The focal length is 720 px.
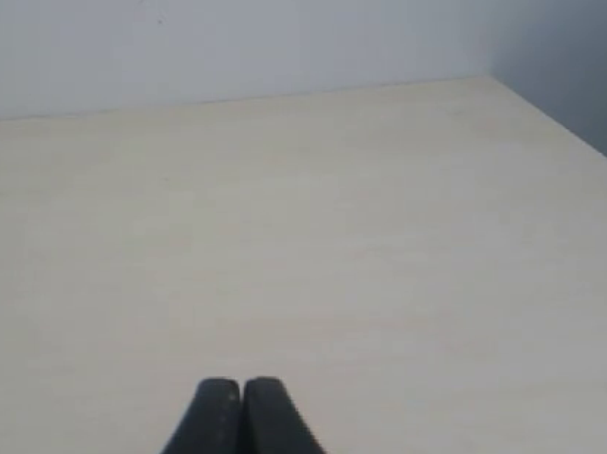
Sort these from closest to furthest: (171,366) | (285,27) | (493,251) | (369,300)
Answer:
(171,366)
(369,300)
(493,251)
(285,27)

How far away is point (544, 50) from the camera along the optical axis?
2.444 ft

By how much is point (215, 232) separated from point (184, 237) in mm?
21

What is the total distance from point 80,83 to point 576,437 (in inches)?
19.18

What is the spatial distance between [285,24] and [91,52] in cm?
17.4

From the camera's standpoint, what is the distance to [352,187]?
0.552 m

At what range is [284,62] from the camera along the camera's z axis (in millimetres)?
678

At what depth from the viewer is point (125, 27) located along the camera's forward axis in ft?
2.029

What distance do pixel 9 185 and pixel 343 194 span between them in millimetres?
251

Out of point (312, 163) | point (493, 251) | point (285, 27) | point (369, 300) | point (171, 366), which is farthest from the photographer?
point (285, 27)

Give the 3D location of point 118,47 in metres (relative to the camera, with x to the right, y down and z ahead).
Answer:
(-0.163, -0.158, 0.627)

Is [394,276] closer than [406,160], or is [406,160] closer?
[394,276]

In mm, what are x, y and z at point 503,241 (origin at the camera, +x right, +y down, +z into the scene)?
(131, 10, 495)

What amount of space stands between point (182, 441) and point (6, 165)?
52.4 cm

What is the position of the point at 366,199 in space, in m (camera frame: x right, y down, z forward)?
(0.046, -0.020, 0.538)

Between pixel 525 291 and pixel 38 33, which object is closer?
pixel 525 291

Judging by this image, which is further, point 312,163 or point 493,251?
point 312,163

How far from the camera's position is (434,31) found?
0.699 meters

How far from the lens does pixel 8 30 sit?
1.947 ft

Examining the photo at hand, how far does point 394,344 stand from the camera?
0.403 m

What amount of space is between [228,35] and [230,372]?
0.367 meters

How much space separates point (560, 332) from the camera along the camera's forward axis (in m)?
0.419

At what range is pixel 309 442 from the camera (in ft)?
0.310
